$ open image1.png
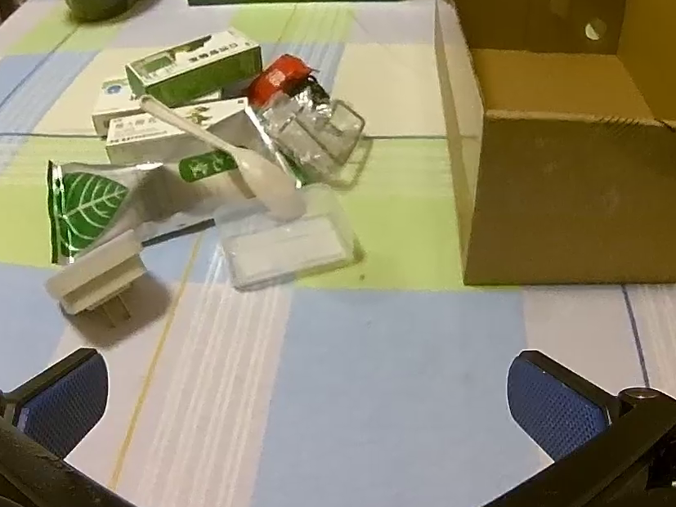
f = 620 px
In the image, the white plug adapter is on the left.
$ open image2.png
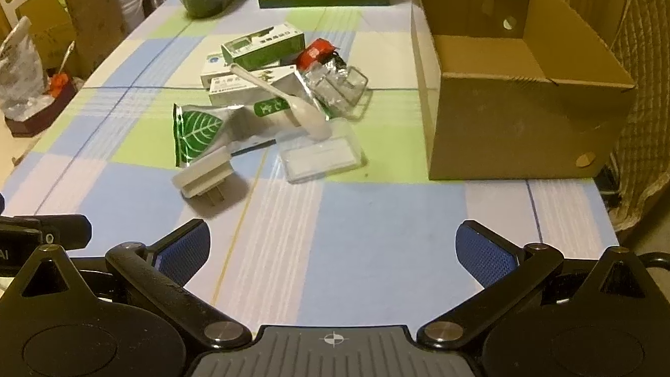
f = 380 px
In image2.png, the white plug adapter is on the left.
